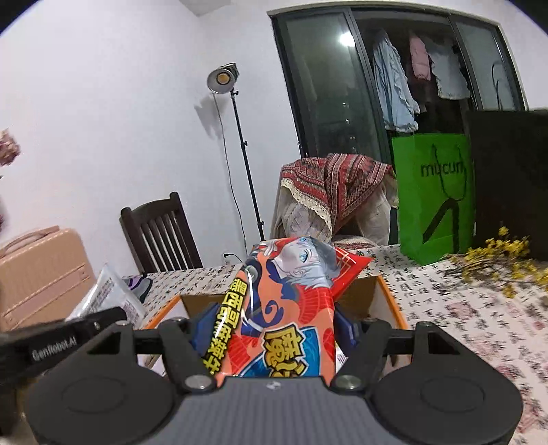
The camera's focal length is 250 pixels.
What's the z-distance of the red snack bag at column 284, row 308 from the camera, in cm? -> 12.9cm.
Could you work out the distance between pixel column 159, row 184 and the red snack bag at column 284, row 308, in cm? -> 118.0cm.
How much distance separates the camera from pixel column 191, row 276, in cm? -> 68.6cm.
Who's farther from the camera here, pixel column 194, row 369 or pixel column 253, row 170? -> Pixel column 253, row 170.
